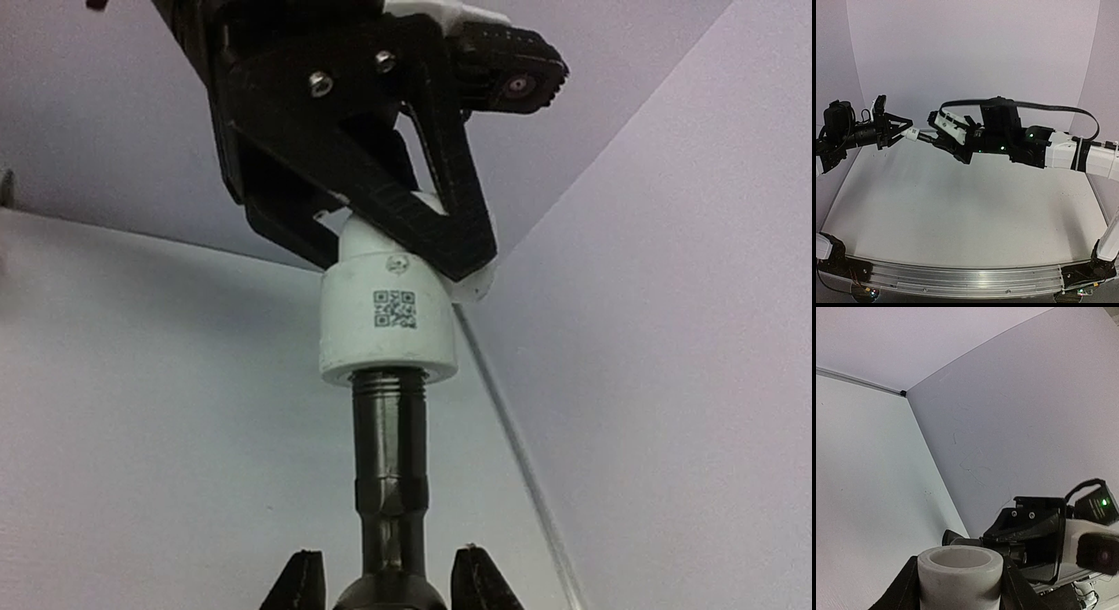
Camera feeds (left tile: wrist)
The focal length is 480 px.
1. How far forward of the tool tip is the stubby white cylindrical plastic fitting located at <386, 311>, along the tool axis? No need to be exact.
4 cm
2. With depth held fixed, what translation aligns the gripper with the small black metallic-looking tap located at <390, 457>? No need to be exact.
0 cm to the left, then 2 cm up
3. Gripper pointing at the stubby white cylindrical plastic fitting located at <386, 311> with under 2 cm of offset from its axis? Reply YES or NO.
NO
